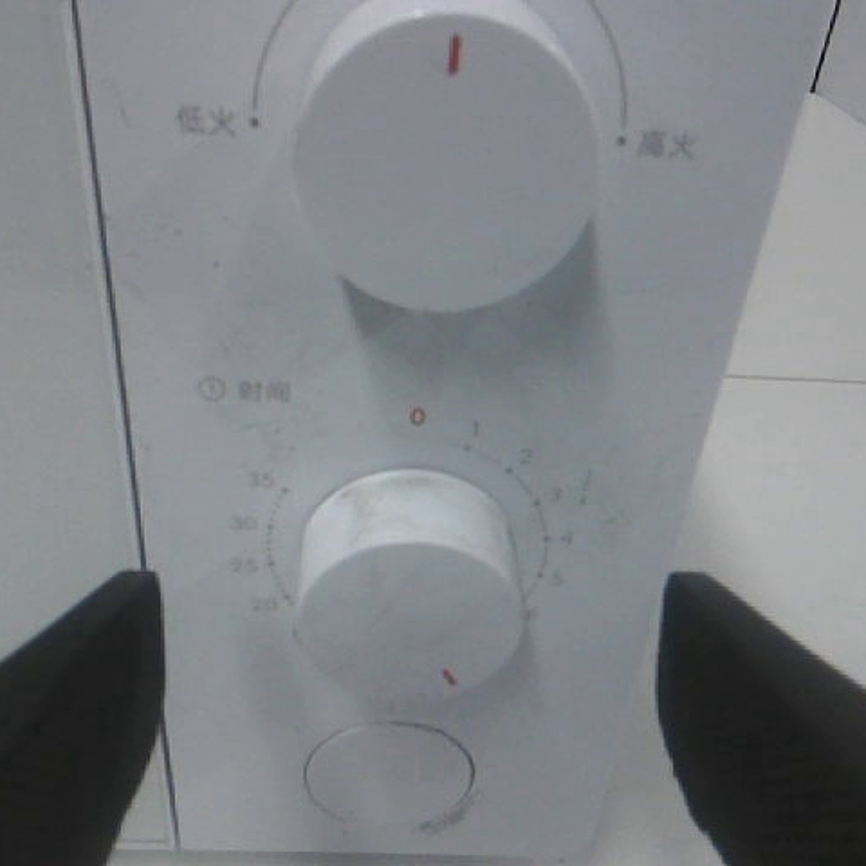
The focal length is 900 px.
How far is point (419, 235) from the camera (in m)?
0.111
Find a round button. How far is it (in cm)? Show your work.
Location: (388, 776)
Endpoints: (305, 780), (473, 780)
Size in pixels = 473 - 305 = 168 px
True size: about 3.5 cm
Distance from the camera = focal length * true size / size in pixels = 900 * 3.5 / 168 = 18.8 cm
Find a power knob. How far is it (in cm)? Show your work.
Location: (450, 156)
Endpoints: (293, 156), (594, 156)
Size in pixels = 594 - 293 = 301 px
True size: about 3.5 cm
Distance from the camera = focal length * true size / size in pixels = 900 * 3.5 / 301 = 10.5 cm
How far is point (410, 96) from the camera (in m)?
0.102
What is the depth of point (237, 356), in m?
0.138
